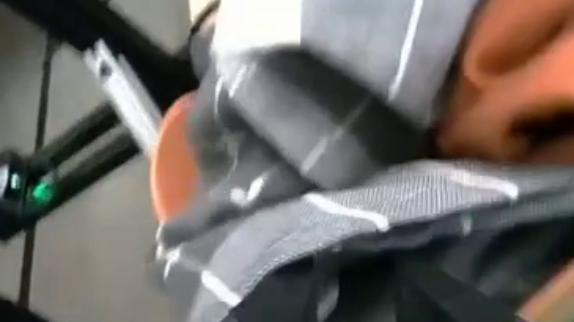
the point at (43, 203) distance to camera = 50.8 cm
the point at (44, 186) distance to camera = 51.1 cm
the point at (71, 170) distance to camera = 51.2 cm
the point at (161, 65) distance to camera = 40.9 cm
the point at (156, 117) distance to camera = 38.4 cm
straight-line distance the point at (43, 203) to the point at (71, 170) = 4.2 cm
